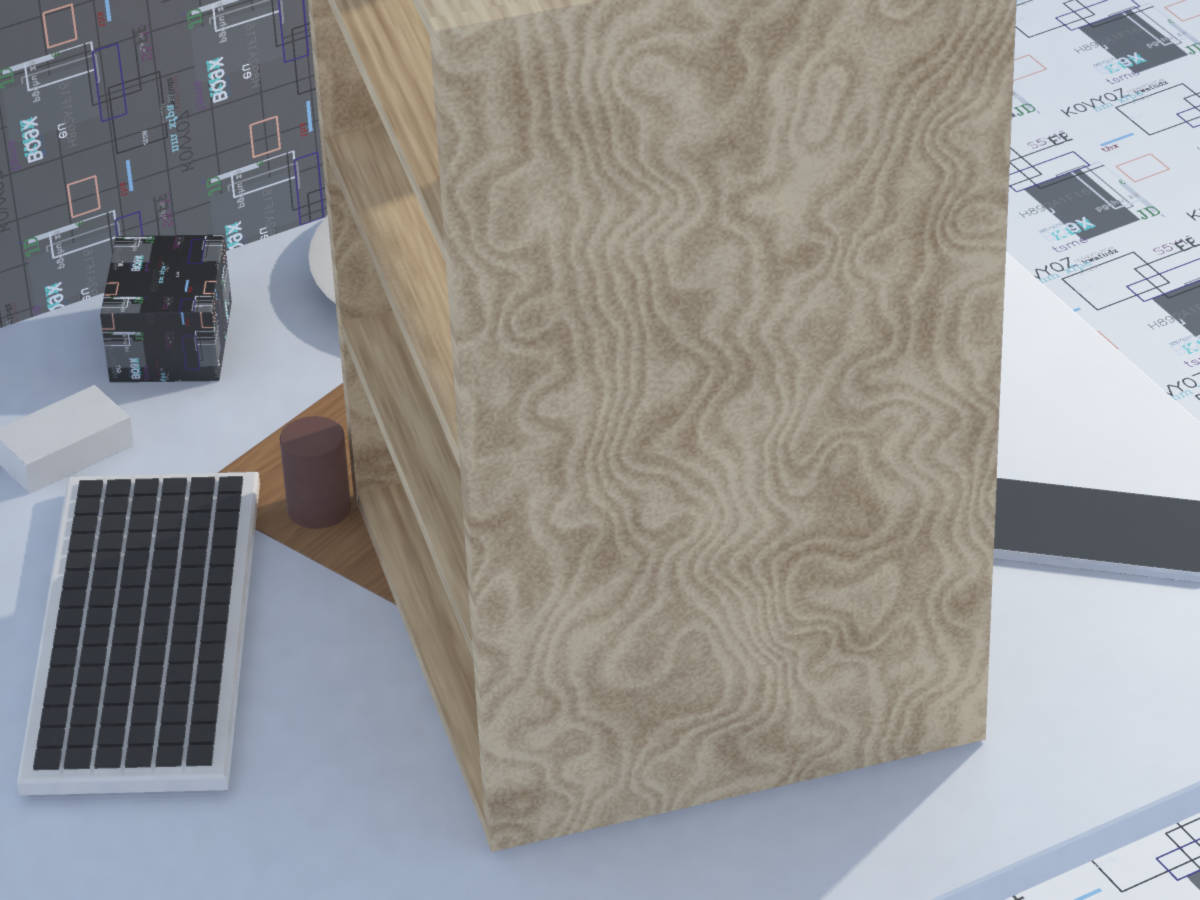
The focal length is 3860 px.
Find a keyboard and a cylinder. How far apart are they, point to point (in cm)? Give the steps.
Keyboard: pixel (142, 636), depth ≈ 248.7 cm
Cylinder: pixel (315, 472), depth ≈ 256.1 cm
Difference in the image plane ≈ 14.9 cm
Depth difference = 256.1 − 248.7 = 7.4 cm
Distance = √(difference in the image plane² + depth difference²) = √(14.9² + 7.4²) = 16.6 cm
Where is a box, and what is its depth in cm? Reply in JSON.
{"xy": [166, 308], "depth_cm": 269.4}
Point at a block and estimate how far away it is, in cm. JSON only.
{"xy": [64, 438], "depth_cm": 263.9}
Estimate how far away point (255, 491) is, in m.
2.61
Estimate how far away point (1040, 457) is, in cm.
263.1
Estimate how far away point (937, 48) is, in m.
2.08
